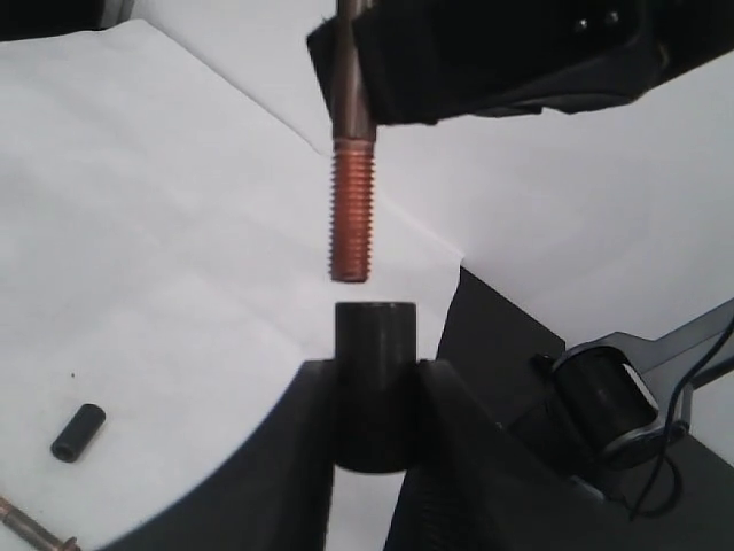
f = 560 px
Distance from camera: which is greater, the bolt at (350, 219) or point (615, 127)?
Point (615, 127).
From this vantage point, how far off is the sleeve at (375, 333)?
11.2 centimetres.
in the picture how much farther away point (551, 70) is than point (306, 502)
5.2 centimetres.
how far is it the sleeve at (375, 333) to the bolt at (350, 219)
3.7 centimetres.
